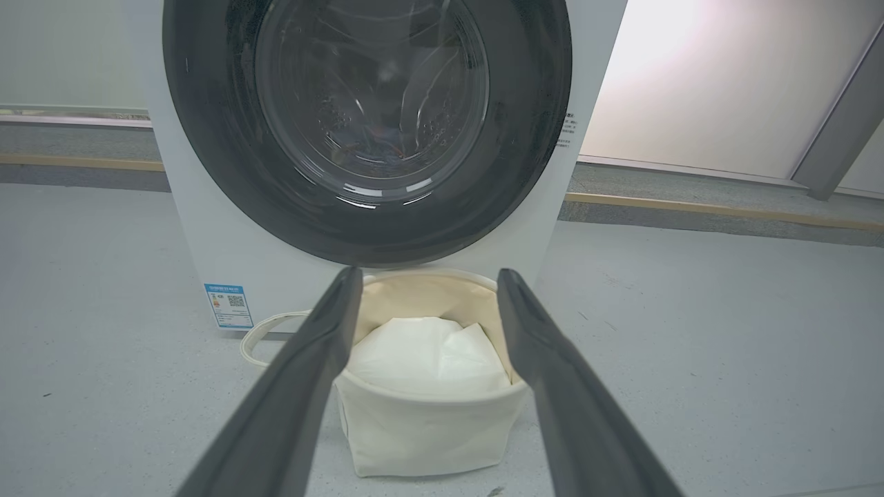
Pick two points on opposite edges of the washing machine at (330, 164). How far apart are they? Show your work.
Real span ≈ 59.3 cm
Endpoints: (164, 164), (574, 164)
Apparent span = 574 - 164 = 410 px
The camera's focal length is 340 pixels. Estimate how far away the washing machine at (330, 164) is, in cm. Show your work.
Distance from the camera = focal length × real span / apparent span = 340 × 59.3 / 410 = 49.2 cm
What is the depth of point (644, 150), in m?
1.56
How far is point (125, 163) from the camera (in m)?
1.16
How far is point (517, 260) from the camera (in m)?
0.60
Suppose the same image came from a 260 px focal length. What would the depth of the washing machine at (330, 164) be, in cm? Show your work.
Distance from the camera = focal length × real span / apparent span = 260 × 59.3 / 410 = 37.6 cm
